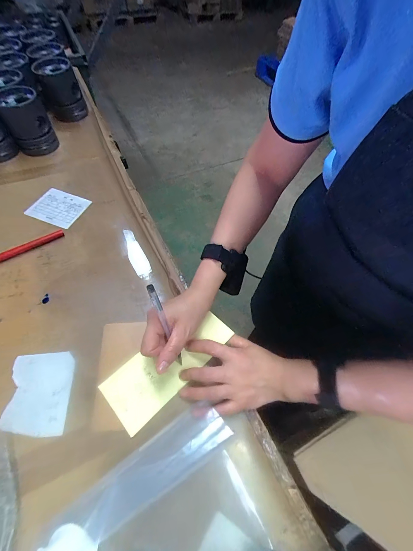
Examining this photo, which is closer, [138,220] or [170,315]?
[170,315]

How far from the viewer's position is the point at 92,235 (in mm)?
490

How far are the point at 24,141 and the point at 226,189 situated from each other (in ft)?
5.49

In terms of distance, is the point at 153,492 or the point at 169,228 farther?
the point at 169,228

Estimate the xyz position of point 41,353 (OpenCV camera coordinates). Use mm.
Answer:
(-246, 116, 367)

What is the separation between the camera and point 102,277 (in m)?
0.44

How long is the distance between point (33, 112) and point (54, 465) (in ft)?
2.27

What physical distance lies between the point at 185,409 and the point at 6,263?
1.315 feet

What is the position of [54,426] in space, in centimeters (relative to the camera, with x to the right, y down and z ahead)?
(-19.5, 19.3, 31.6)

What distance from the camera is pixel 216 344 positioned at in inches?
13.39

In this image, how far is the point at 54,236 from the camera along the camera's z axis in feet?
1.57

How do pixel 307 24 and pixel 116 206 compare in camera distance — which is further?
pixel 116 206

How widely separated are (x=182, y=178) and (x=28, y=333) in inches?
77.36

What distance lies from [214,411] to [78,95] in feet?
2.84

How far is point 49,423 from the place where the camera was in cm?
31.8

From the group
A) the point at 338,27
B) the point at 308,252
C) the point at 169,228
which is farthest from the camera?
the point at 169,228

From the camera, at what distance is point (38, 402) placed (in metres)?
0.33

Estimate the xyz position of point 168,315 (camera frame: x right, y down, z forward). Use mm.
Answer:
(-51, 53, 327)

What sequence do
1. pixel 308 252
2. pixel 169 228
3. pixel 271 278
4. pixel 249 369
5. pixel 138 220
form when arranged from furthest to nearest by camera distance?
pixel 169 228, pixel 271 278, pixel 138 220, pixel 308 252, pixel 249 369

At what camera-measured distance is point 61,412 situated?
324 mm

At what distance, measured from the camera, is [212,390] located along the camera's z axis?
315 millimetres

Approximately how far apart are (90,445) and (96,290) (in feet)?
0.74

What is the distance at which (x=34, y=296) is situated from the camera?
41.4 centimetres
